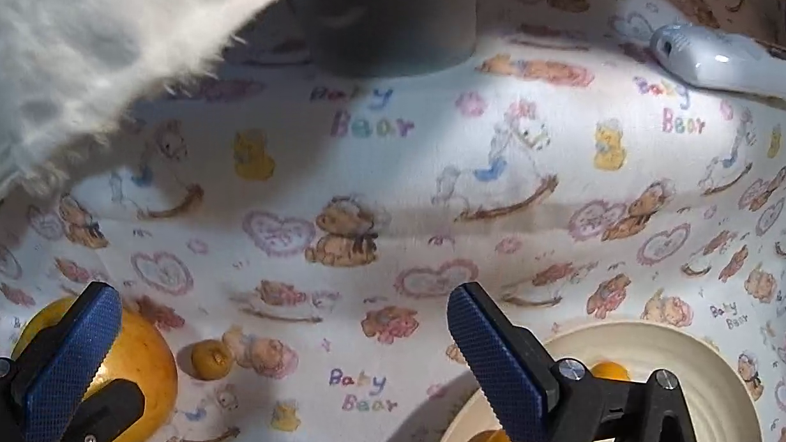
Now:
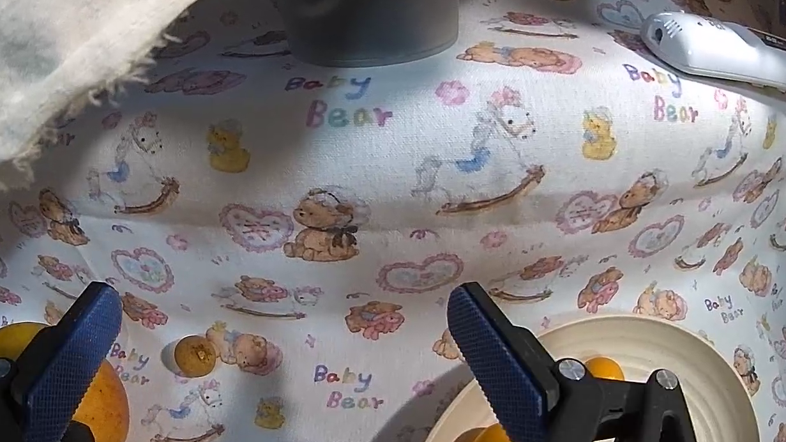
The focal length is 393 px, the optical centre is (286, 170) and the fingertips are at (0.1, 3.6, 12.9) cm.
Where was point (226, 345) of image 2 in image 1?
[242, 348]
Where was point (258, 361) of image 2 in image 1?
[274, 365]
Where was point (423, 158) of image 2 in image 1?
[443, 167]
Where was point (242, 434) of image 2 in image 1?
[258, 436]
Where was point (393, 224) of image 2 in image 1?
[411, 231]
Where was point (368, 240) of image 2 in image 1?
[387, 246]
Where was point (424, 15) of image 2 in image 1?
[444, 27]
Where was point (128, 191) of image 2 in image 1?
[151, 196]
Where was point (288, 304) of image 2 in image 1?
[305, 309]
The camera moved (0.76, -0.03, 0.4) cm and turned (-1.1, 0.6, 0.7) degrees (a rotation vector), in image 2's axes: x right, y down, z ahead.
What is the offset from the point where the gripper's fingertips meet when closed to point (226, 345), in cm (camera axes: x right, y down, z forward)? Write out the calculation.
Match in image 1: (242, 348)
Lens distortion: too large to triangulate
Depth ~ 20.6 cm
Right of the camera ~ -3.4 cm
Down from the camera ~ 9.9 cm
From the fingertips = (right, down, depth) - fingertips = (-3.4, 9.9, 20.6) - (0.1, 3.6, 12.9) = (-3.5, 6.3, 7.7) cm
Between the fingers? no
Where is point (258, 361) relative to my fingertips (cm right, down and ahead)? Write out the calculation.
Match in image 1: (274, 365)
Lens distortion: too large to triangulate
Depth ~ 19.7 cm
Right of the camera ~ -1.5 cm
Down from the camera ~ 10.5 cm
From the fingertips = (right, down, depth) - fingertips = (-1.5, 10.5, 19.7) - (0.1, 3.6, 12.9) = (-1.6, 6.9, 6.8) cm
Between the fingers? no
